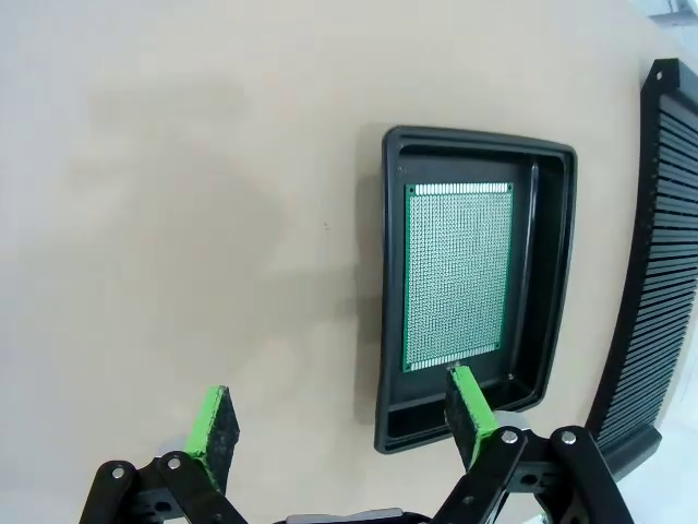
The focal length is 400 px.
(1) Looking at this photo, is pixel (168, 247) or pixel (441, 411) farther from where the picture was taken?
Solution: Pixel (441, 411)
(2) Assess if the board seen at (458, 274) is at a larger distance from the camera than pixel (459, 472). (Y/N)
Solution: N
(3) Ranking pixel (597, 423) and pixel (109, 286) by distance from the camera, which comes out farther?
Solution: Pixel (597, 423)
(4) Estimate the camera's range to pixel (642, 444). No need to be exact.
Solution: 15 inches
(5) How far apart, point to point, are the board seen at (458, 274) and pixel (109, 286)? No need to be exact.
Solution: 8 inches
